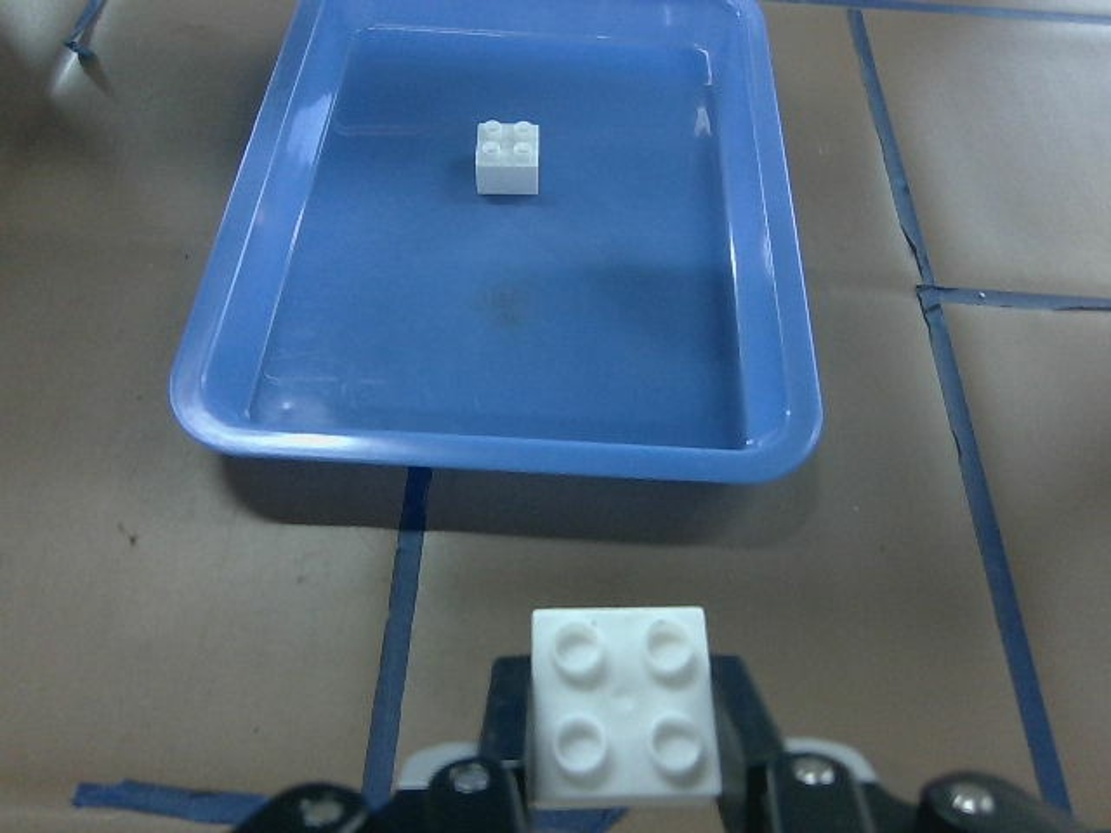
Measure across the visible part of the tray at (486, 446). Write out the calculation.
Real size: about 26.7 cm
Edges: (216, 242), (797, 242)
Size in the image = 797 - 216 = 581 px
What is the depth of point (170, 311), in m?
0.379
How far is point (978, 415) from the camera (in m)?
0.364
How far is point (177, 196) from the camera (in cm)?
41.7
